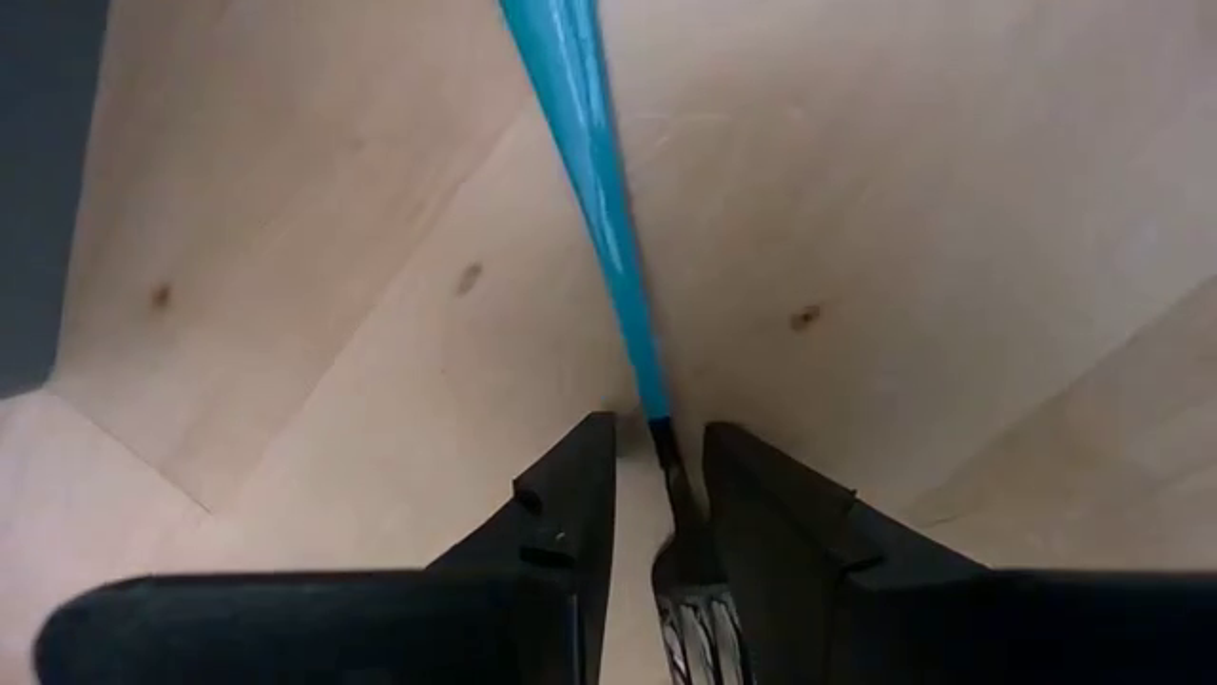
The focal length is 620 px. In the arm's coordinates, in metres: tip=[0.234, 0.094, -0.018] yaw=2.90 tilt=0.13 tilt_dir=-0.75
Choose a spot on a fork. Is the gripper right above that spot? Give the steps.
Fork: at (664, 457)
Spot straight below the gripper: (670, 456)
Gap right in the image ~ -0.001 m
Gap up in the image ~ 0.003 m
Image right, in the arm's axes = (cos(yaw), sin(yaw)) = (cos(2.90), sin(2.90)) = (-0.971, 0.239)
Image up, in the arm's axes = (-sin(yaw), cos(yaw)) = (-0.239, -0.971)
Move = gap right * image right + gap up * image up = -0.001 * (-0.971, 0.239) + 0.003 * (-0.239, -0.971) = (0.000, -0.003) m
Target = tip + move = (0.234, 0.094) + (0.000, -0.003) = (0.234, 0.091) m
Length of the move = sqrt(0.000**2 + (-0.003)**2) = 0.003 m
Lined up (within 0.02 m)? 0.003 < 0.02, so yes
